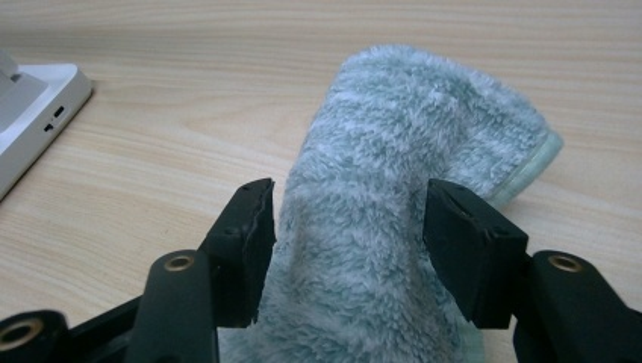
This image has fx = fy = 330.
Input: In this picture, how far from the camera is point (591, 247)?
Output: approximately 12.4 cm
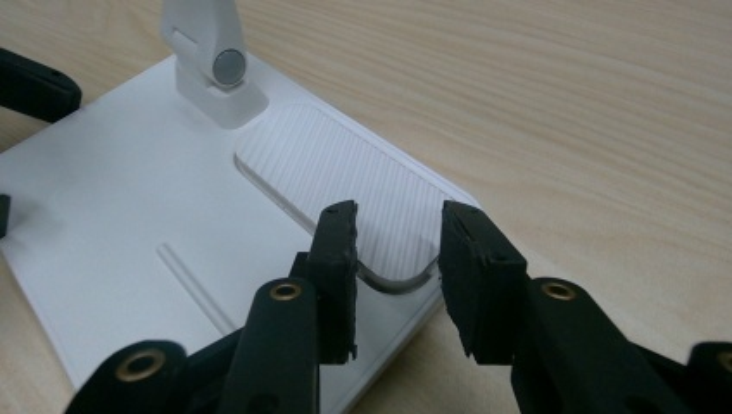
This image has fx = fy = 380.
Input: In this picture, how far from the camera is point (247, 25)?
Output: approximately 22.6 cm
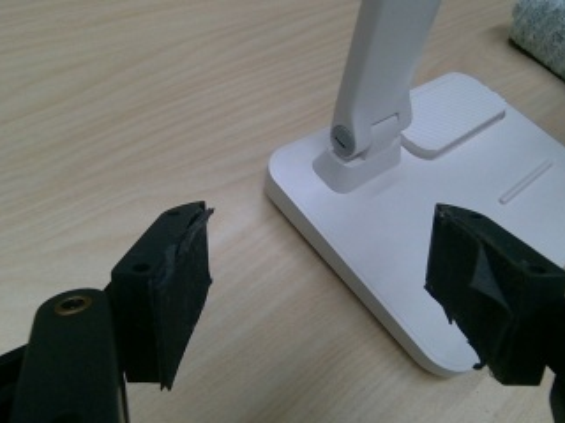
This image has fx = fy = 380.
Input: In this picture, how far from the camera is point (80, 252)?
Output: approximately 15.5 cm
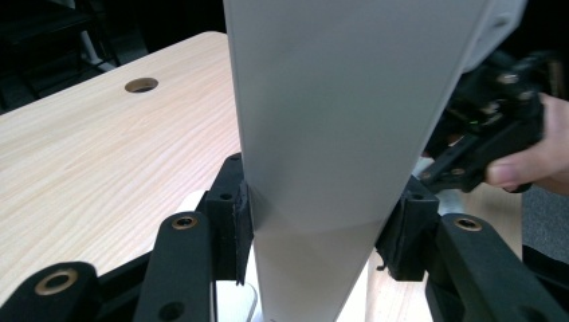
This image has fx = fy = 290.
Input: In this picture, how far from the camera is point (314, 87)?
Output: approximately 6.0 cm
